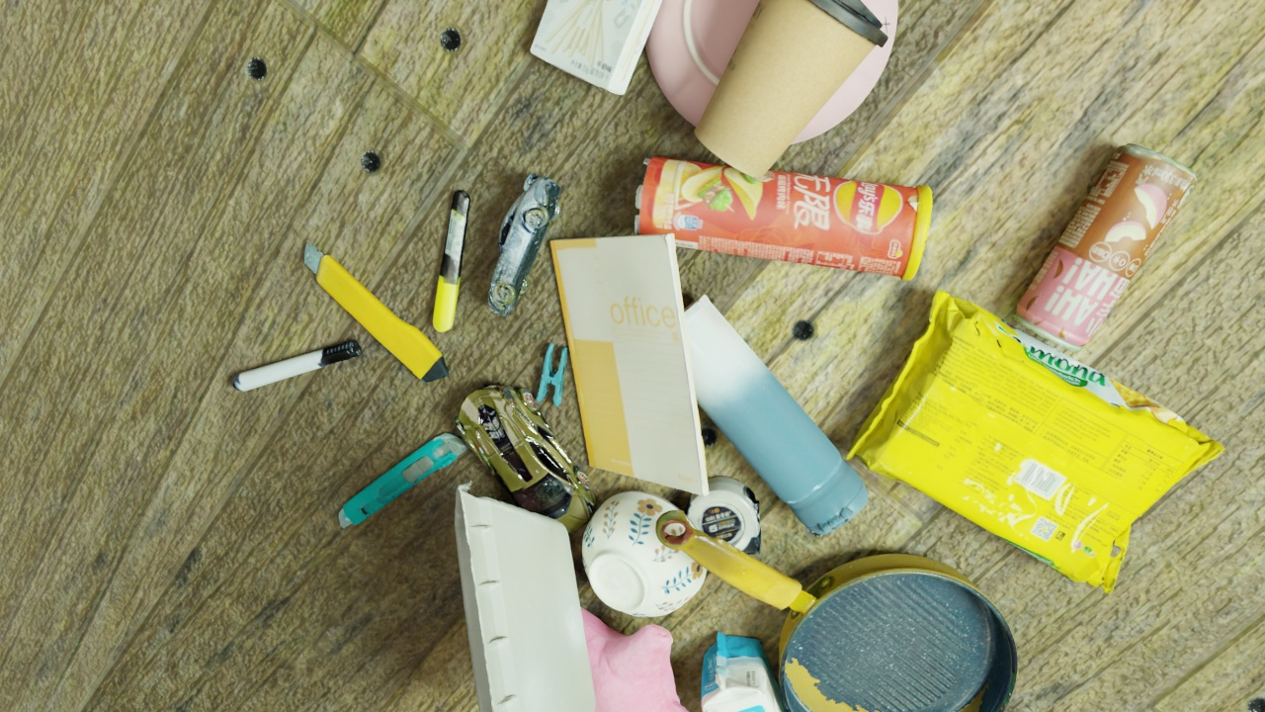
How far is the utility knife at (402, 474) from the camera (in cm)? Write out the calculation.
Opposite edges: (338, 519), (460, 439)
True span across the view ≈ 13.6 cm
Span in the image = √((460 - 338)² + (519 - 439)²) = 146 px
Focal length ≈ 910 px
Depth = focal length · true span / span in the image = 910 · 13.6 / 146 = 84.8 cm
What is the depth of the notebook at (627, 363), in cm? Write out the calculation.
Opposite edges: (611, 237), (646, 482)
True span across the view ≈ 20.1 cm
Span in the image = √((646 - 611)² + (482 - 237)²) = 247 px
Depth = focal length · true span / span in the image = 910 · 20.1 / 247 = 74.1 cm
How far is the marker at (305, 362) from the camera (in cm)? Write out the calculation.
Opposite edges: (232, 385), (359, 346)
True span across the view ≈ 12.2 cm
Span in the image = √((359 - 232)² + (385 - 346)²) = 133 px
Depth = focal length · true span / span in the image = 910 · 12.2 / 133 = 83.5 cm
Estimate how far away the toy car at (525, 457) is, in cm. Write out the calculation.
Opposite edges: (478, 389), (574, 530)
True span across the view ≈ 15.2 cm
Span in the image = √((574 - 478)² + (530 - 389)²) = 171 px
Depth = focal length · true span / span in the image = 910 · 15.2 / 171 = 80.9 cm
